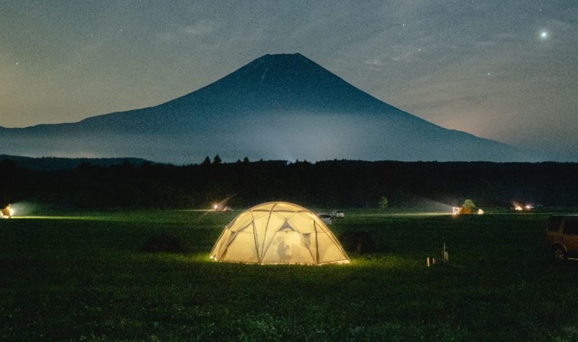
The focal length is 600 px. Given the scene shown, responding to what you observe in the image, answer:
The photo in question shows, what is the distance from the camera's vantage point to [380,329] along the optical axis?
10.6 meters

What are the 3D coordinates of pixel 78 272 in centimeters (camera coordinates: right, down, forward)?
(-670, 323, 1884)

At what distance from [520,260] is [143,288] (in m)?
15.4

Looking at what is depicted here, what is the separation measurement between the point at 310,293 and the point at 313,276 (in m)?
3.22

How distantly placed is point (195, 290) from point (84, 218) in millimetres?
57711

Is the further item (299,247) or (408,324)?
(299,247)

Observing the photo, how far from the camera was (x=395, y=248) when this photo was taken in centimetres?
2929

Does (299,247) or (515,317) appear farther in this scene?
(299,247)

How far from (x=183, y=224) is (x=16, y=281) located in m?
38.6

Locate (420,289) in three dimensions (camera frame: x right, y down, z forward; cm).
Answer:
(342, 308, 1554)

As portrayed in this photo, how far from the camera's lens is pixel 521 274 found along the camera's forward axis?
753 inches

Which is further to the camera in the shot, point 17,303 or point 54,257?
point 54,257

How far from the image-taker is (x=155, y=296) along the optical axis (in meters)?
14.0

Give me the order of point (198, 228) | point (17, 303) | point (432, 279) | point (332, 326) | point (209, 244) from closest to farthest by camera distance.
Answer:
1. point (332, 326)
2. point (17, 303)
3. point (432, 279)
4. point (209, 244)
5. point (198, 228)

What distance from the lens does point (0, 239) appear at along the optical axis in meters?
33.1

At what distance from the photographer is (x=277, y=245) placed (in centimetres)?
2157

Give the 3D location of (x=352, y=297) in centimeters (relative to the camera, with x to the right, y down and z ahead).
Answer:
(152, 304, 1433)

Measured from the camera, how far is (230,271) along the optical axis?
1909cm

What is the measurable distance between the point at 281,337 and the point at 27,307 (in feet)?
19.6

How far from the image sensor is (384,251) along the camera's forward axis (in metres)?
27.0

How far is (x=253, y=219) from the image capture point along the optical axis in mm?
22009

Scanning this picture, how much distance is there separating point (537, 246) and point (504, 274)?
13.1 m

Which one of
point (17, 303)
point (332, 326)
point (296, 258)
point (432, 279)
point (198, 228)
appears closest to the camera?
point (332, 326)
